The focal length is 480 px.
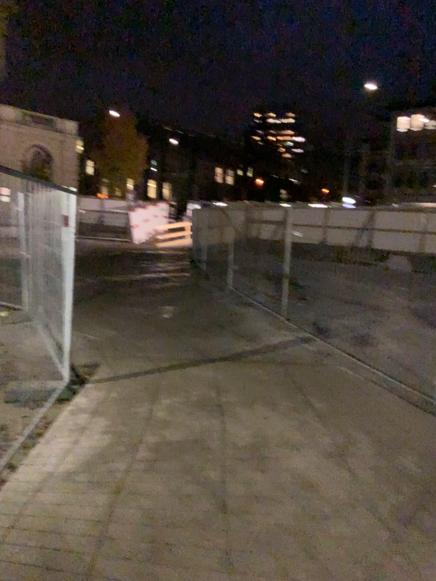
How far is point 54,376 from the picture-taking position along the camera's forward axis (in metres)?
4.07

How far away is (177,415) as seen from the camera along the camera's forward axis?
398 cm

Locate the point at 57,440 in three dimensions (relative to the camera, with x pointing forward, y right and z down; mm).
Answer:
(3277, -1085, 1057)

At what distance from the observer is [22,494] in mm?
2557

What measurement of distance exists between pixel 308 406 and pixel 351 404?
0.48 metres

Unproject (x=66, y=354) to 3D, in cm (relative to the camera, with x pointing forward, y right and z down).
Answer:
(410, -128, 59)

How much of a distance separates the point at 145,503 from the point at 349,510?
3.61ft

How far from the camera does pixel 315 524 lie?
2.48m

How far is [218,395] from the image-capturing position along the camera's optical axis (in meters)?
4.67

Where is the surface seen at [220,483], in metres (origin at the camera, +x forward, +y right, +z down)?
(2.84, 0.02, 1.17)

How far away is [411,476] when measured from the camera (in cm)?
305

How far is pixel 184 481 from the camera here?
2838 millimetres

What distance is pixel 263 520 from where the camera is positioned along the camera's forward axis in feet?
8.16

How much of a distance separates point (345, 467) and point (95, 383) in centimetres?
255

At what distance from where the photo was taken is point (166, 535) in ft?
7.51
